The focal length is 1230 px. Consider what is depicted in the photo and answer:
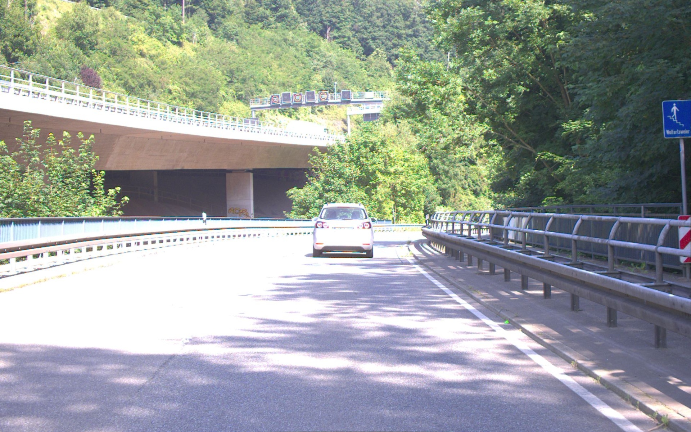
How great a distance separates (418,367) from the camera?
36.9 ft

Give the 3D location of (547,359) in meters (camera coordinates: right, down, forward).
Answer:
(1.96, 1.41, 11.81)

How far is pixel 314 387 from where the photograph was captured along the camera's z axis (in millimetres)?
10059

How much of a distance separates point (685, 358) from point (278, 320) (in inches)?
231

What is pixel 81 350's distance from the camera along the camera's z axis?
40.7 feet

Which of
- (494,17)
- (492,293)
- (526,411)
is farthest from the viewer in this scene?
(494,17)

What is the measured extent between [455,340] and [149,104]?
200ft

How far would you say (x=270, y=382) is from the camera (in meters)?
10.2

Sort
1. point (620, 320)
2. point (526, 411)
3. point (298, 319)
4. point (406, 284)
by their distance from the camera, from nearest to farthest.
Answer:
1. point (526, 411)
2. point (620, 320)
3. point (298, 319)
4. point (406, 284)

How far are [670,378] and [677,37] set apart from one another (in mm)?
17457

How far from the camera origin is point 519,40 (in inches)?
1727

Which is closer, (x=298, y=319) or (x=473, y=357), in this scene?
(x=473, y=357)

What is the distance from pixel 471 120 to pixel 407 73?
3.14 metres

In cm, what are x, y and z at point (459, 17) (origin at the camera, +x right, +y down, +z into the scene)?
(452, -747, 4786)

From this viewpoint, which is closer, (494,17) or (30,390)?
(30,390)

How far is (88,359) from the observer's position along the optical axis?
11.7 metres

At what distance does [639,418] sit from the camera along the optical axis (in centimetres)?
868

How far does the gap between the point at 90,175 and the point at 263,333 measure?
2629 centimetres

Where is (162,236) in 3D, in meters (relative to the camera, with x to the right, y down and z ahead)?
(-5.63, 0.77, 38.53)

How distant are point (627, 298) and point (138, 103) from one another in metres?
60.2

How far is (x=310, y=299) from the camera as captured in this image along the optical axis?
61.6 ft

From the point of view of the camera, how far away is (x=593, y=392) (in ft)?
32.3
